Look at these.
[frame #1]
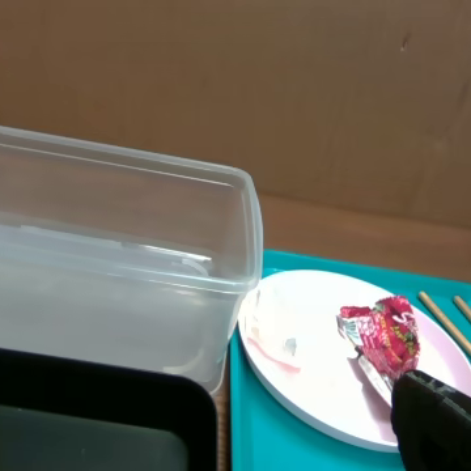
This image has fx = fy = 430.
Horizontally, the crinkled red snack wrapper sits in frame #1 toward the right.
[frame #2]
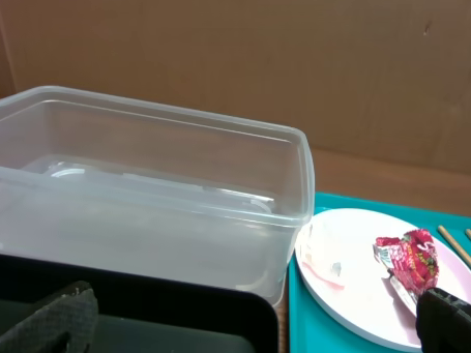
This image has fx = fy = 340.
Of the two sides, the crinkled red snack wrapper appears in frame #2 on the right.
